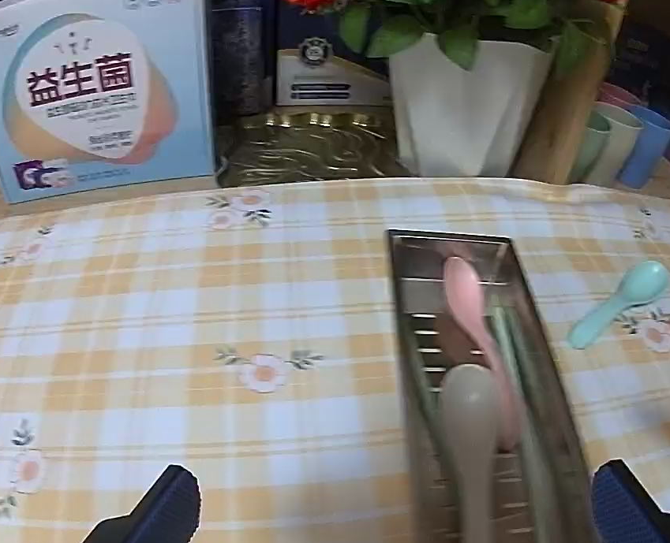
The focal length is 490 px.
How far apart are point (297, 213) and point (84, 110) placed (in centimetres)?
25.9

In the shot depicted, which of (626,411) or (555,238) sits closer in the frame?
(626,411)

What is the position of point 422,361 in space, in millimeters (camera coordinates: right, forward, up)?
(57, 308, -58)

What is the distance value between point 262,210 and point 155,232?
96mm

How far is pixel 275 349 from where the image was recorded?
312mm

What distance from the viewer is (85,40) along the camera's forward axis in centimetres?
39.0

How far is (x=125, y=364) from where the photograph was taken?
0.297 meters

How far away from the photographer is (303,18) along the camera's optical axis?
1.898 feet

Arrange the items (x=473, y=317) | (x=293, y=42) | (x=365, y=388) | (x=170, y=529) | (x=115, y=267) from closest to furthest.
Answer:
(x=170, y=529), (x=365, y=388), (x=473, y=317), (x=115, y=267), (x=293, y=42)

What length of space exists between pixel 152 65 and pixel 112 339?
0.273 meters

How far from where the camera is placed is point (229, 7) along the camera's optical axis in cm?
51.1

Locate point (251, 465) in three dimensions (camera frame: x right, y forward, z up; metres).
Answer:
(-0.048, 0.250, -0.105)

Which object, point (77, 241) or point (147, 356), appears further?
point (77, 241)

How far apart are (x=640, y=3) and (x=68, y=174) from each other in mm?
896

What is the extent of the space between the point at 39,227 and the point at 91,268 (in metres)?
0.104

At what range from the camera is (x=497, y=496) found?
23.7cm

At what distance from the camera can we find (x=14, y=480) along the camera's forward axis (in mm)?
228

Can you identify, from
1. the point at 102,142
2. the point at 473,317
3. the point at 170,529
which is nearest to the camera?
the point at 170,529

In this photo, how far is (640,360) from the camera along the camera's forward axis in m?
0.314

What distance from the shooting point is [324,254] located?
0.385 meters

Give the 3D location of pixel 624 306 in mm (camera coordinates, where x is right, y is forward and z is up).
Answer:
(227, 334, -23)

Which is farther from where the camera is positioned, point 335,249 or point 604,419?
point 335,249

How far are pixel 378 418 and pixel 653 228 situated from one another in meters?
0.392
